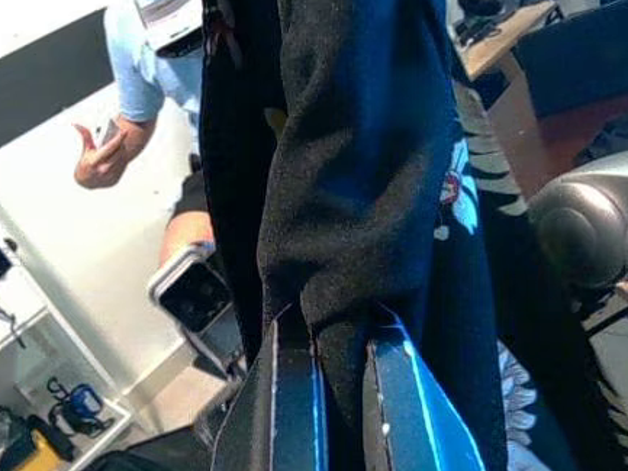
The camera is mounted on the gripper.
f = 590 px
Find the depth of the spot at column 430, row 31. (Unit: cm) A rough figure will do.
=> About 12cm.
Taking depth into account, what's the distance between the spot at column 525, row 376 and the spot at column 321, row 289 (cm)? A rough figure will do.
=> About 10cm.
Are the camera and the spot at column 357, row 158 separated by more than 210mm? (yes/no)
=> No.
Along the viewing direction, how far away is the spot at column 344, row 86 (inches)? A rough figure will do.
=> About 4in.
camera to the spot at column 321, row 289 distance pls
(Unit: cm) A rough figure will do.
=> About 9cm.
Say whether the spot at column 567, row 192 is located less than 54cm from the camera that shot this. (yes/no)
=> Yes.
